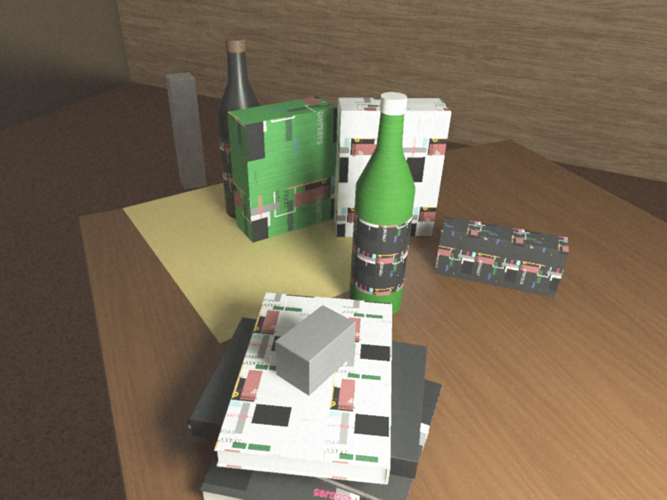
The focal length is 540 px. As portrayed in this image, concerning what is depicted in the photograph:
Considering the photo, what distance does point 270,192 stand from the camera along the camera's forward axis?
873mm

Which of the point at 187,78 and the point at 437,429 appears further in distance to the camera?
the point at 187,78

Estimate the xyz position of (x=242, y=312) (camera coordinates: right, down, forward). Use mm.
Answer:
(-128, 87, 757)

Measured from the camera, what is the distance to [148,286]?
80.0 cm

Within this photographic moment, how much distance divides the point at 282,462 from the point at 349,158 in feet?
1.636

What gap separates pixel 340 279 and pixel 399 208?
0.202m

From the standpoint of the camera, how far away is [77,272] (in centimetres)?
230.2

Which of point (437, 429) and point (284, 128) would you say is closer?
point (437, 429)

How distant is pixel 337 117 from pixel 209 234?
11.46 inches

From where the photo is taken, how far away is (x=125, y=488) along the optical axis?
1.746 ft

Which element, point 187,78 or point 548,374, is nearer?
point 548,374

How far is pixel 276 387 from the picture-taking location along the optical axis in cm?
54.0

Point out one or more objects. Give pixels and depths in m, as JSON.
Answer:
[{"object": "book", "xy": [323, 418], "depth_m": 0.510}, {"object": "box", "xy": [283, 166], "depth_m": 0.863}]

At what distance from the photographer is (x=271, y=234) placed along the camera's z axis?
3.008 ft

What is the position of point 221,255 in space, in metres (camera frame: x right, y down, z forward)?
(-0.181, 0.009, 0.872)

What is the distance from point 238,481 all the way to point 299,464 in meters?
0.079

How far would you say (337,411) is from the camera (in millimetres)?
518

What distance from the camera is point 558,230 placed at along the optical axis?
3.179 feet
